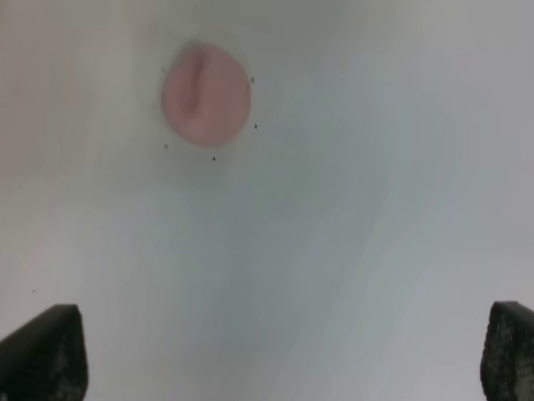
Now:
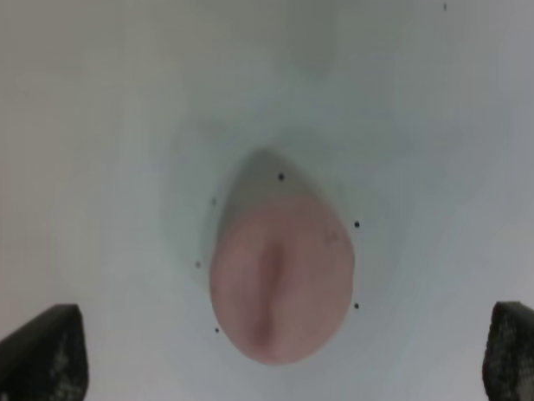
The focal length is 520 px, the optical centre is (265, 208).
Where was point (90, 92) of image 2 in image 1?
[87, 18]
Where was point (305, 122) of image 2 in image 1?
[212, 29]
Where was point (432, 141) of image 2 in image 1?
[283, 35]
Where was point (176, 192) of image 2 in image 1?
[136, 70]
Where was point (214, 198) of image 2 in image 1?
[158, 72]
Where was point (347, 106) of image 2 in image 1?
[235, 19]
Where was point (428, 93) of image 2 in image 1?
[278, 11]
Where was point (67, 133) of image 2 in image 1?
[72, 40]
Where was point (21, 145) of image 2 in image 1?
[43, 48]
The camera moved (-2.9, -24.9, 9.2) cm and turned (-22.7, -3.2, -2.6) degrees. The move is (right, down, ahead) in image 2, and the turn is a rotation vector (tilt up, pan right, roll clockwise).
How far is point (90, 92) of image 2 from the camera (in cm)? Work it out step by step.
Match in image 1: (87, 18)
Lens distortion: small
With the camera's turn undone = (87, 18) rotated by (22.7, 3.2, 2.6) degrees = (91, -276)
Parallax in y = -276 - 92 = -368 px
Pixels from centre = -276 - 208 = -484 px
Depth = (focal length * move down - pixels from centre * move ahead) / parallax = (520 * (-24.9) - (-484) * 9.2) / (-368) = (-12948 - (-4452.8)) / (-368) = -8495.2 / (-368) = 23.1 cm
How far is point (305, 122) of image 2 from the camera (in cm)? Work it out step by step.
Match in image 1: (212, 29)
Lens distortion: small
With the camera's turn undone = (212, 29) rotated by (22.7, 3.2, 2.6) degrees = (247, -256)
Parallax in y = -256 - 122 = -378 px
Pixels from centre = -256 - 208 = -464 px
Depth = (focal length * move down - pixels from centre * move ahead) / parallax = (520 * (-24.9) - (-464) * 9.2) / (-378) = (-12948 - (-4268.8)) / (-378) = -8679.2 / (-378) = 23.0 cm
